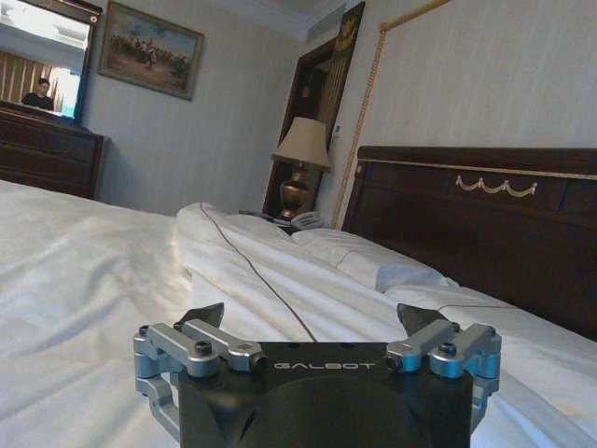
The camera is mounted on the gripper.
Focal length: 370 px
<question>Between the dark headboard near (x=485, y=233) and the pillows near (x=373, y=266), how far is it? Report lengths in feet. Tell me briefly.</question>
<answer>That's roughly 1.4 ft.</answer>
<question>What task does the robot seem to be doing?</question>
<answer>Making or tidying a bed</answer>
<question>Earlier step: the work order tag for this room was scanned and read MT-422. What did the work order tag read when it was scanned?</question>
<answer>MT-422</answer>
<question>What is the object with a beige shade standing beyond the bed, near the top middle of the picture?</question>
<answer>A table lamp</answer>
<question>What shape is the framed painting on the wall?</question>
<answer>Rectangular</answer>
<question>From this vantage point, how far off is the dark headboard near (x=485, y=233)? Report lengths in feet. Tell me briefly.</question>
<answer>4.3 ft from the camera.</answer>
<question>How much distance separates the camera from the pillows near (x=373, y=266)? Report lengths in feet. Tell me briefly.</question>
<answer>I'd estimate 4.3 ft.</answer>
